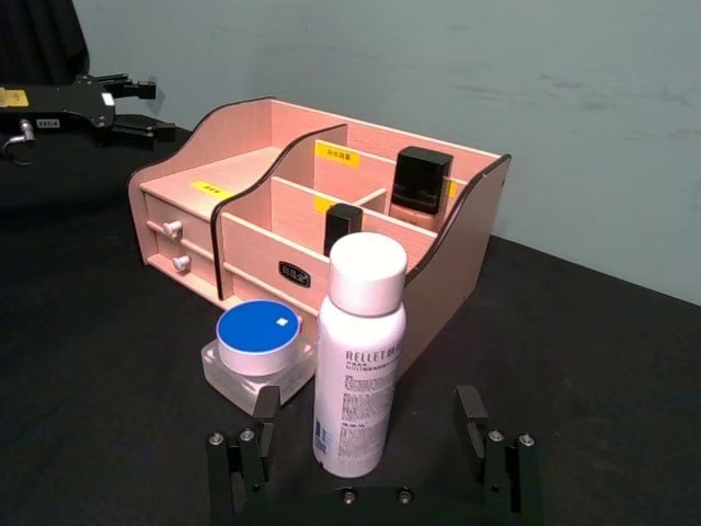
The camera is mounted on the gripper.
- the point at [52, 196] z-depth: 54.3 centimeters
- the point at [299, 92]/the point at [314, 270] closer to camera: the point at [314, 270]
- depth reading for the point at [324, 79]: 60.7 centimeters
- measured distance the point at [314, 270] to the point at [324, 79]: 40.6 centimeters
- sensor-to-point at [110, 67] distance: 89.8 centimeters
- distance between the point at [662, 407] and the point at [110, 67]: 106.9 centimeters
